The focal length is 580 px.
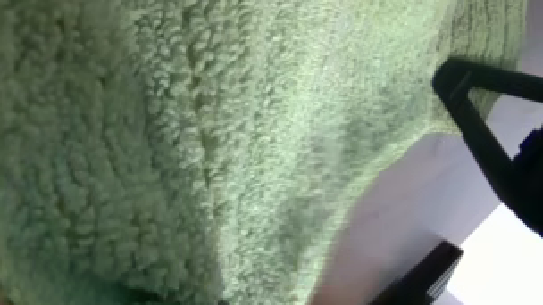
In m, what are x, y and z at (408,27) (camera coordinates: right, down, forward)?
(0.052, -0.049, 0.235)

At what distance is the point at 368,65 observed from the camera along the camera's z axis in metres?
0.22

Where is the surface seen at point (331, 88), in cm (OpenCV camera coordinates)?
(1.9, -2.2, 19.9)

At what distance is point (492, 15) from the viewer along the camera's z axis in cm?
27.7

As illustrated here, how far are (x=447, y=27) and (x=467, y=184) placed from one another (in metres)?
0.32

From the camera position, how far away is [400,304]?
1.677 feet

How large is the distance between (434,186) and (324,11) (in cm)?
31.5

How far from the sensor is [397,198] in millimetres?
383

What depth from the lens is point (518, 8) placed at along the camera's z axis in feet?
0.92

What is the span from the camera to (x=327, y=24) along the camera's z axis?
17.3 cm

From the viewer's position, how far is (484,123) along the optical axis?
0.27 m

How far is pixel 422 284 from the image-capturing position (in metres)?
0.55

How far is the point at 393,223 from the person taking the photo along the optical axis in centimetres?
41.3

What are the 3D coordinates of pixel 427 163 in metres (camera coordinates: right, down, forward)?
(0.099, 0.006, 0.397)

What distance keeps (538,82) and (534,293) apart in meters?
3.75
